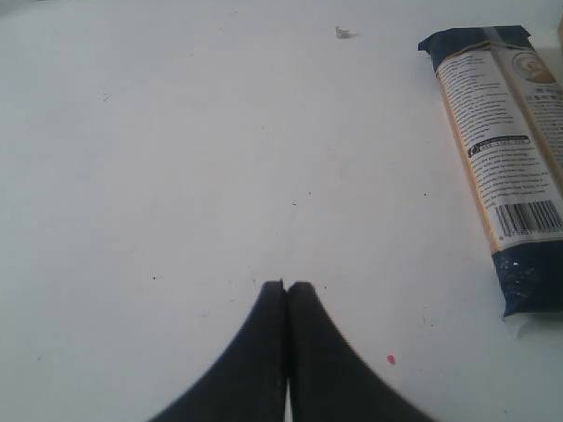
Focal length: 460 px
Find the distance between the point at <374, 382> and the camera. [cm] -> 7.5cm
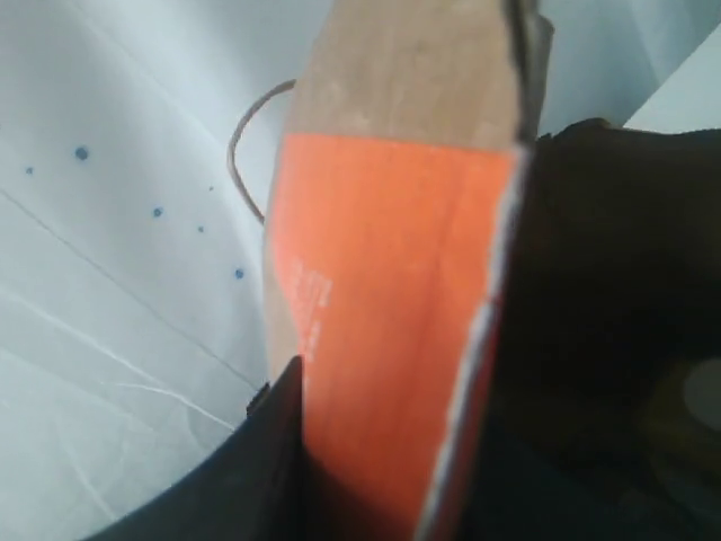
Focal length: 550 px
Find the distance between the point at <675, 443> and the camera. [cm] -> 27.7cm
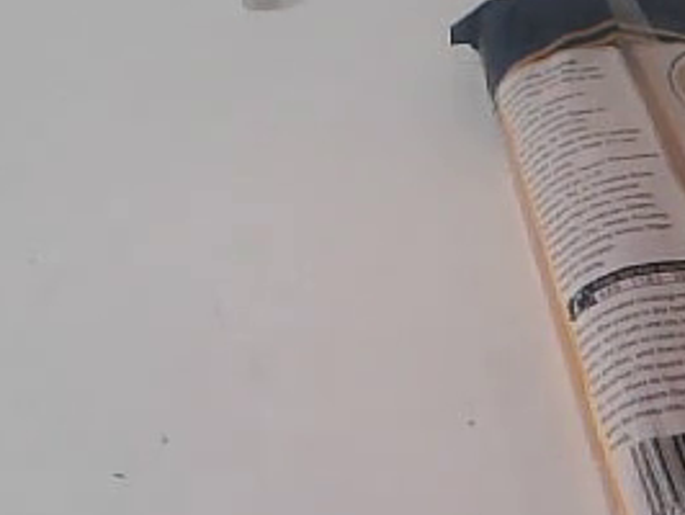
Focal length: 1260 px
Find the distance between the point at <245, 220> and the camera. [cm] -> 41.2cm
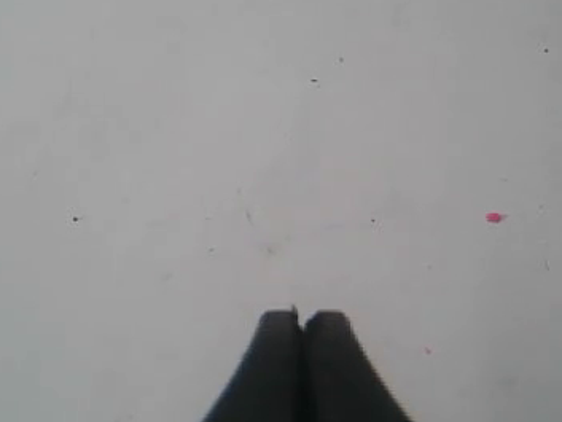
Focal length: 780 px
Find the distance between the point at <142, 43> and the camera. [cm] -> 34.0cm
